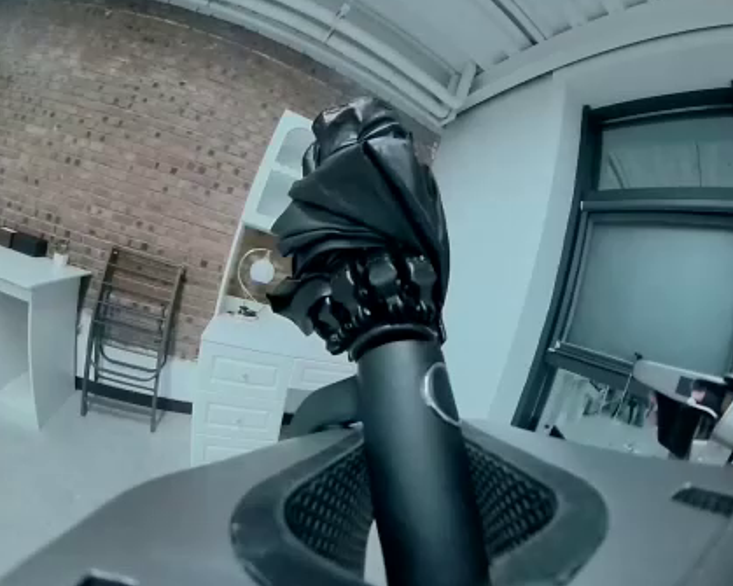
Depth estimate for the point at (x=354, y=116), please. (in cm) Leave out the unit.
11.2
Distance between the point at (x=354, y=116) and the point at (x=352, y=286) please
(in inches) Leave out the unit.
3.2
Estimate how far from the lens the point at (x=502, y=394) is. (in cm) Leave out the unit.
109.1
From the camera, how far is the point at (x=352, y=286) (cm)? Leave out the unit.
10.4
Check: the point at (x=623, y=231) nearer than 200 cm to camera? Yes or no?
Yes
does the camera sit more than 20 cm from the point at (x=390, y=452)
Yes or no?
No
